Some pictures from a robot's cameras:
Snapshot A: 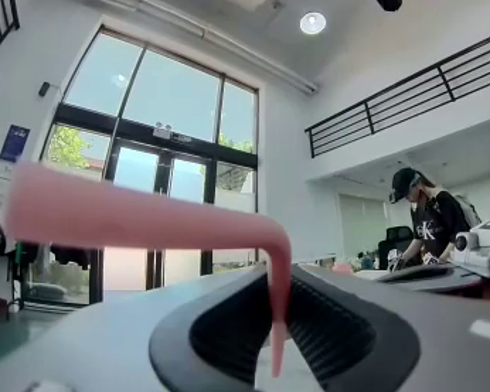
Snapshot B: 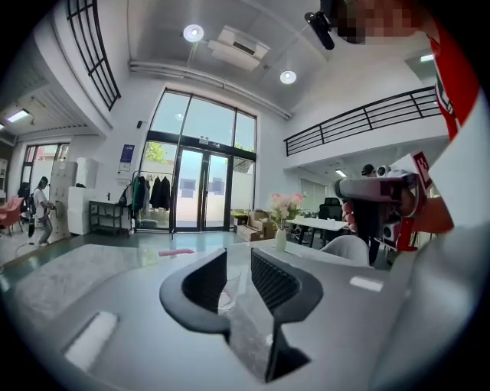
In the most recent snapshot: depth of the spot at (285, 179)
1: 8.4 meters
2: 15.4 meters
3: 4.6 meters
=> 3
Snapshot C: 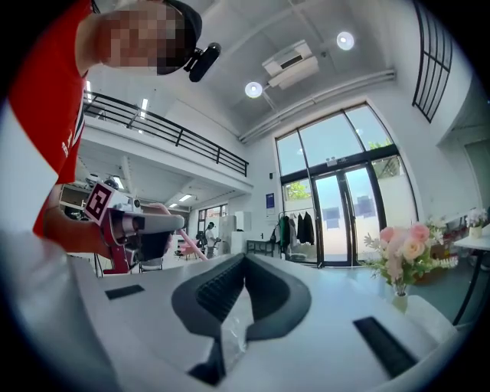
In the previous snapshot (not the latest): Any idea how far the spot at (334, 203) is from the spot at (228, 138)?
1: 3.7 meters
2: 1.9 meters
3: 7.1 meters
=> 1
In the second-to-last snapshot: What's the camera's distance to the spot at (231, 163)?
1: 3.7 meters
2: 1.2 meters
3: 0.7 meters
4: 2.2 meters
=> 1
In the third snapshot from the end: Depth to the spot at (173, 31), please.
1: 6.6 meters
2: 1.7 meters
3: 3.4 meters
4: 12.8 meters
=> 3
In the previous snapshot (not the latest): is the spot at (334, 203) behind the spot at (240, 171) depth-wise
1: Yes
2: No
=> 2
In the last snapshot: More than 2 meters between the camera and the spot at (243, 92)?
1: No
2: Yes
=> 2
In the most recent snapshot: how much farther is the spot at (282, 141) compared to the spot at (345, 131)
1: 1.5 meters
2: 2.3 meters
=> 1
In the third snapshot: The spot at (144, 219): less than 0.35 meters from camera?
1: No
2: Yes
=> 2
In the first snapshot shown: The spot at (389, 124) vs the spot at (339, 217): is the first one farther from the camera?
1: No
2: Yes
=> 1
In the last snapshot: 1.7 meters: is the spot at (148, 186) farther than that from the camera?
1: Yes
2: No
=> 1
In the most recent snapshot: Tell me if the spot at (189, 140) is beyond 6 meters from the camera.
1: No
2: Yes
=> 1
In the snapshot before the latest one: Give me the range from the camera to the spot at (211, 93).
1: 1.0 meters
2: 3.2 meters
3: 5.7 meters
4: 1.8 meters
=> 2
